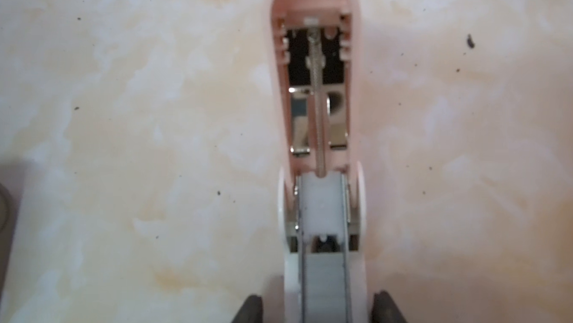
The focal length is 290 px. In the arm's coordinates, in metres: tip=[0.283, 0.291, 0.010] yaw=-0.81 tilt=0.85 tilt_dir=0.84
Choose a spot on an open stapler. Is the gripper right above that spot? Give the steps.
Open stapler: at (318, 138)
Spot straight below the gripper: (312, 309)
Offset right in the image ≈ 0.004 m
Offset up in the image ≈ 0.045 m
Image right, in the arm's axes = (cos(yaw), sin(yaw)) = (cos(-0.81), sin(-0.81)) = (0.689, -0.724)
Image up, in the arm's axes = (-sin(yaw), cos(yaw)) = (0.724, 0.689)
Move = offset right · image right + offset up · image up = 0.004 · (0.689, -0.724) + 0.045 · (0.724, 0.689) = (0.035, 0.028) m
New position = tip + move = (0.283, 0.291) + (0.035, 0.028) = (0.318, 0.319) m
Length of the move = √(0.035² + 0.028²) = 0.045 m
Lined up (within 0.02 m)? 0.045 ≥ 0.02, so no
